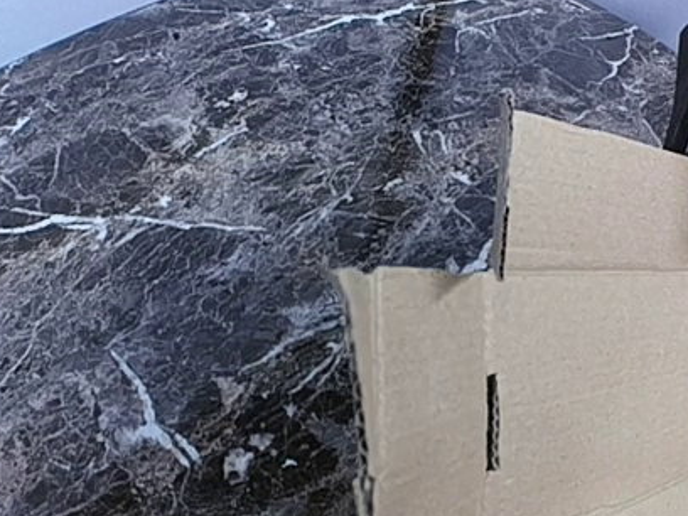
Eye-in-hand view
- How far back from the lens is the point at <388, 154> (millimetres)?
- about 369 millimetres
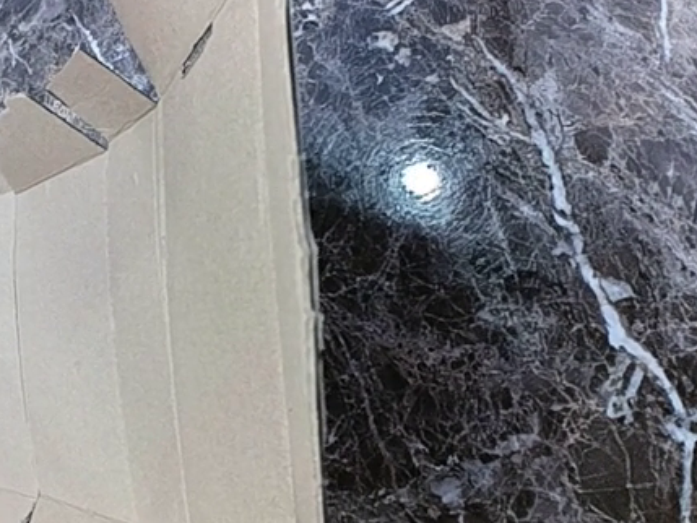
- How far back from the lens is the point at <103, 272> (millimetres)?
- about 228 millimetres
